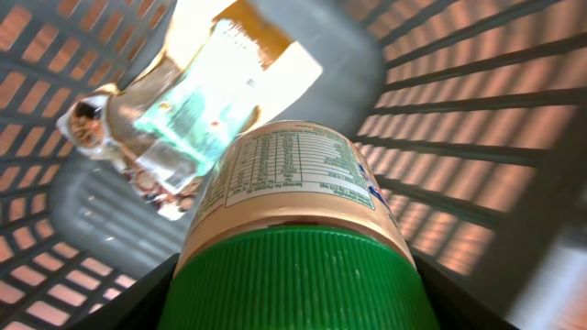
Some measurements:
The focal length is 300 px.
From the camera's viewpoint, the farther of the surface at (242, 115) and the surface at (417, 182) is the surface at (242, 115).
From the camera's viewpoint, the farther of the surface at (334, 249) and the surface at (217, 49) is the surface at (217, 49).
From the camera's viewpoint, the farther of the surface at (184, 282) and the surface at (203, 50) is the surface at (203, 50).
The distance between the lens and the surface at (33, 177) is 25.6 centimeters.
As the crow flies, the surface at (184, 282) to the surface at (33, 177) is 27.8 centimeters.
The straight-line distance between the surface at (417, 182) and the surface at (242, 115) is 16.6 centimeters.
